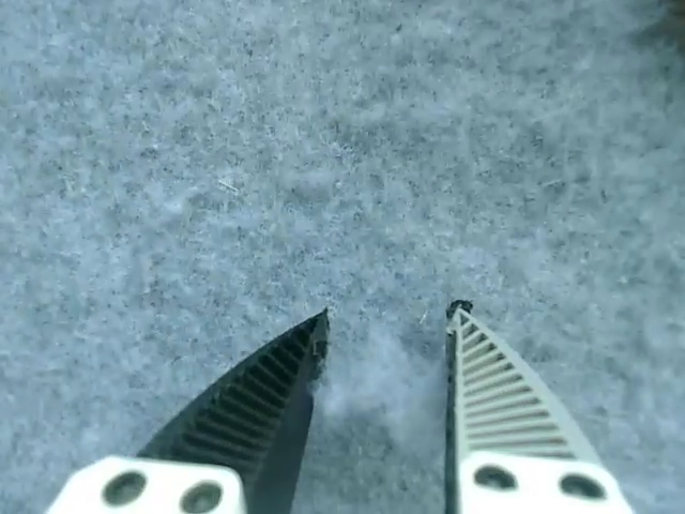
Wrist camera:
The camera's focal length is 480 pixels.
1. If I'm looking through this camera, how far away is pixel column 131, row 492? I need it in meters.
0.075 m
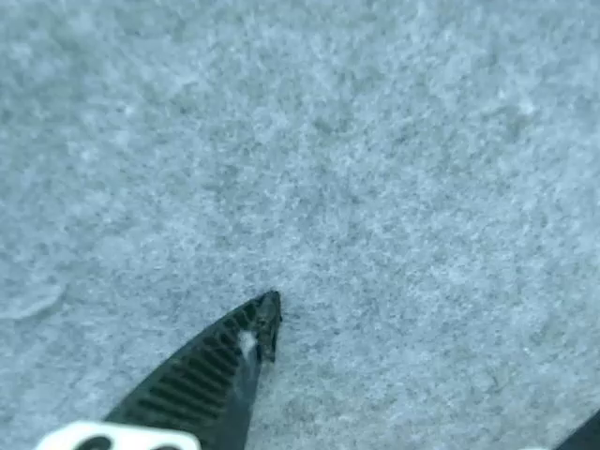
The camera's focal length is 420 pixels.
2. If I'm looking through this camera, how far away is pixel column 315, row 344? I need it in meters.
0.121 m
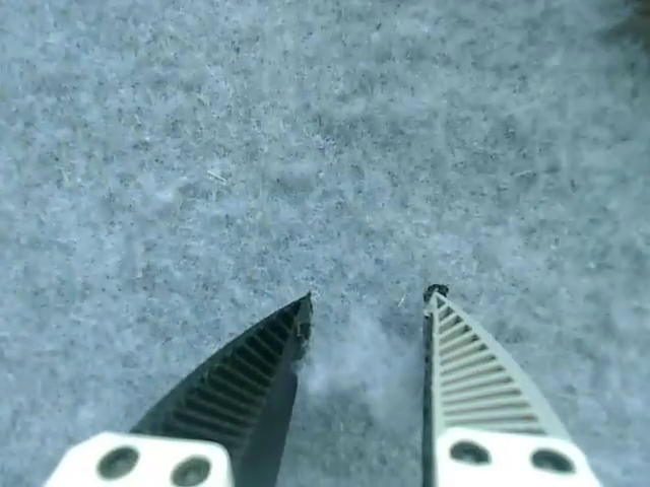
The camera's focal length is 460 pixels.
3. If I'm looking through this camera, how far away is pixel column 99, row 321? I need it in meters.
0.142 m
